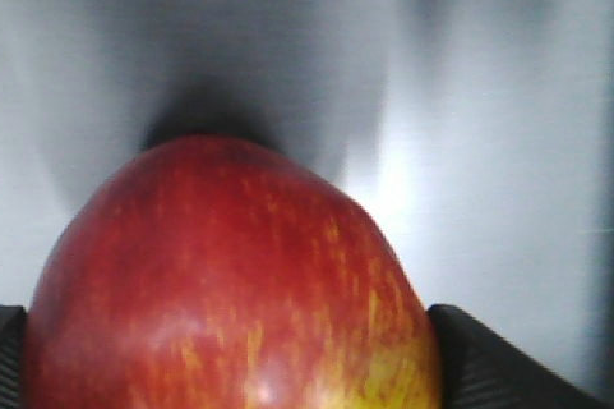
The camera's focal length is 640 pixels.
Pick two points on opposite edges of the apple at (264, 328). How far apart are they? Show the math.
Real size ≈ 6.7 cm
Endpoints: (27, 328), (430, 328)
Size in pixels = 430 − 27 = 403 px
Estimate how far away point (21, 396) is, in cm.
10.8
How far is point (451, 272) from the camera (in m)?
0.175
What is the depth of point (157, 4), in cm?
14.0
